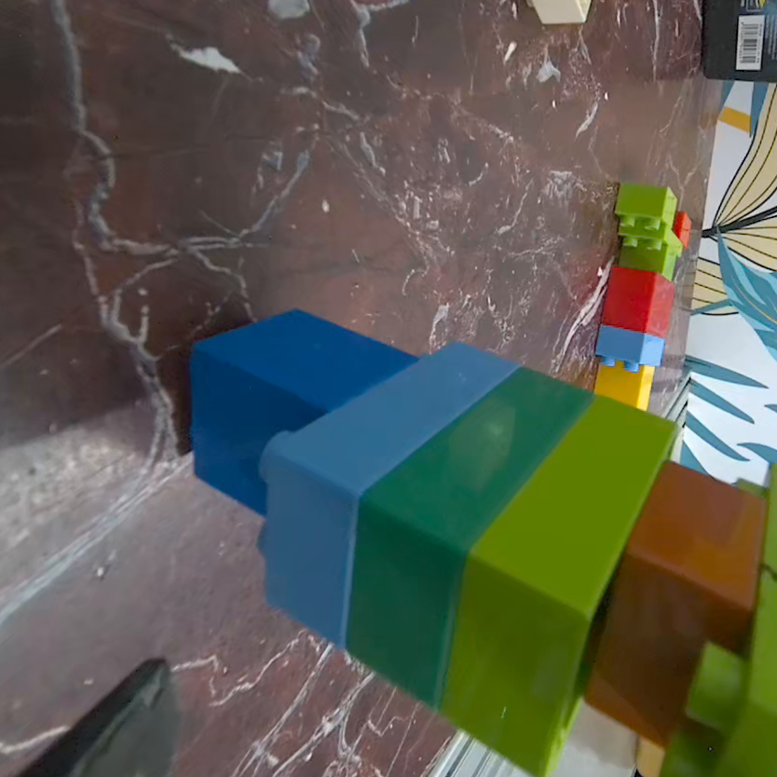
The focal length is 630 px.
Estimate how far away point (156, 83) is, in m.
0.13
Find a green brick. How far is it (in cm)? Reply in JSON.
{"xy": [430, 509], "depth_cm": 9.4}
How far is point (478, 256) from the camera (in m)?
0.26
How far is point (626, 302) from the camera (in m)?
0.42
